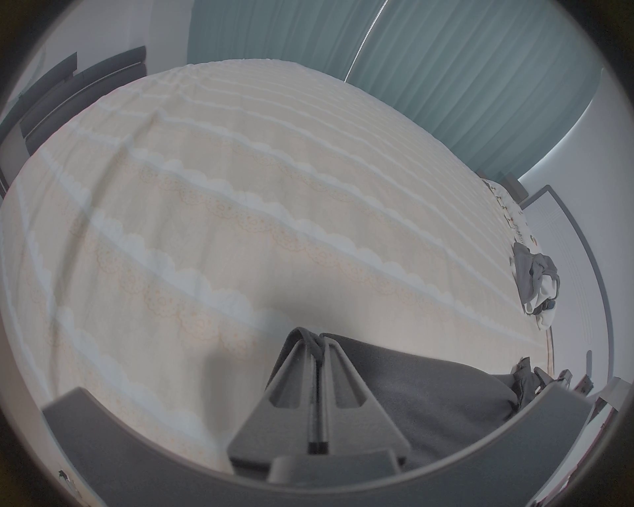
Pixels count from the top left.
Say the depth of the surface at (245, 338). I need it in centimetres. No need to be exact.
9 cm
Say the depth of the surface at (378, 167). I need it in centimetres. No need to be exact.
24 cm
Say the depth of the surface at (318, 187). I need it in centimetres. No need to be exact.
17 cm
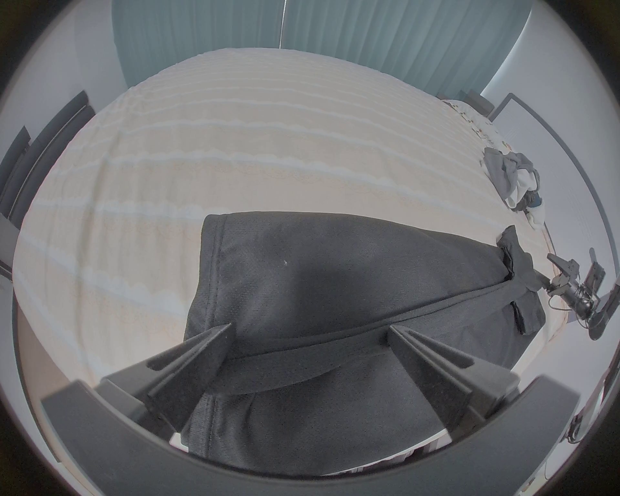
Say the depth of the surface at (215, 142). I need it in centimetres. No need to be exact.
17 cm
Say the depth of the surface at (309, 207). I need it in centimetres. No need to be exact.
15 cm
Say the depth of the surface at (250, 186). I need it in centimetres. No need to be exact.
15 cm
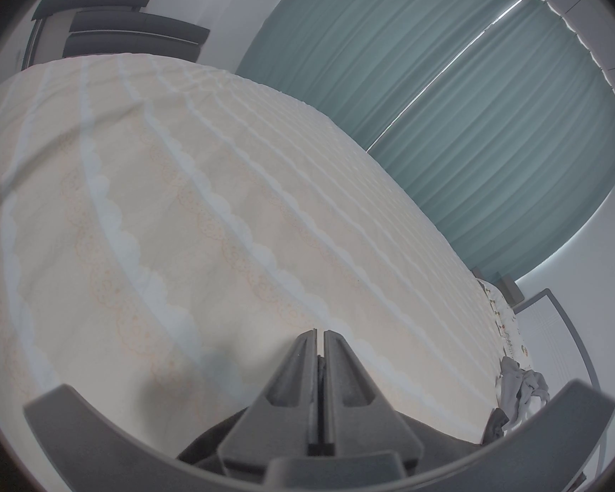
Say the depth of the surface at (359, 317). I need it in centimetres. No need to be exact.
16 cm
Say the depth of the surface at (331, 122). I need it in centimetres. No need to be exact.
97 cm
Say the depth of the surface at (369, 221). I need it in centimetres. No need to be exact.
32 cm
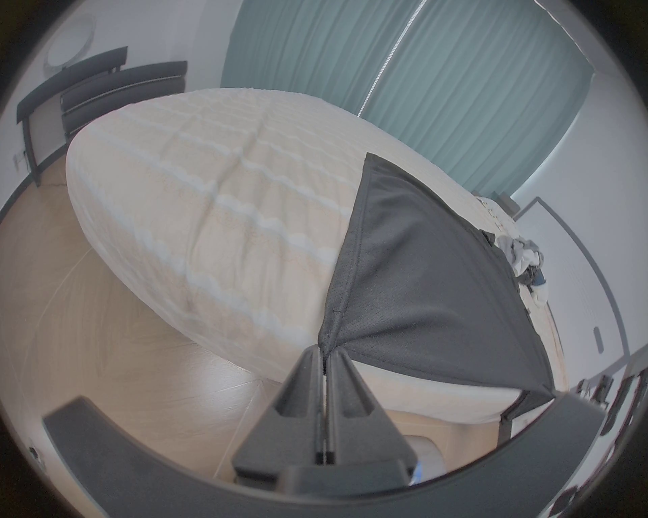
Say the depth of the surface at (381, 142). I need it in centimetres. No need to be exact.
64 cm
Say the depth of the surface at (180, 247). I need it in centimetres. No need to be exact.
12 cm
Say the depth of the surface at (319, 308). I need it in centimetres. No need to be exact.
13 cm
